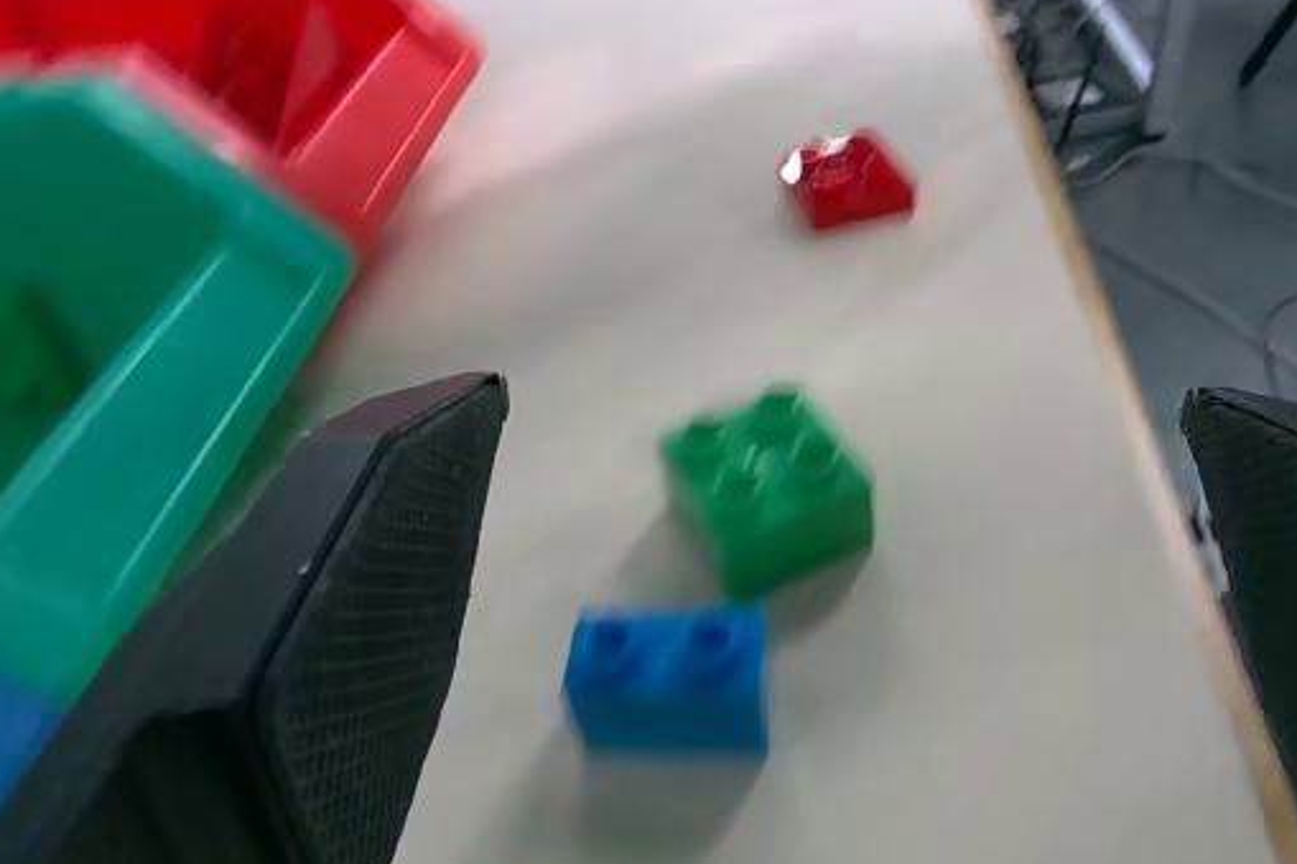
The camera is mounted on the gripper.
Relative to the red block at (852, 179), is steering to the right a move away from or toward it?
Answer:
toward
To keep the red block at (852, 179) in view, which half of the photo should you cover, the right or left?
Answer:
left
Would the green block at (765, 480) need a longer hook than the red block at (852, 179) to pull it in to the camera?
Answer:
no
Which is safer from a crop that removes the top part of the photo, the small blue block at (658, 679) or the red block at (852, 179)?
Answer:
the small blue block
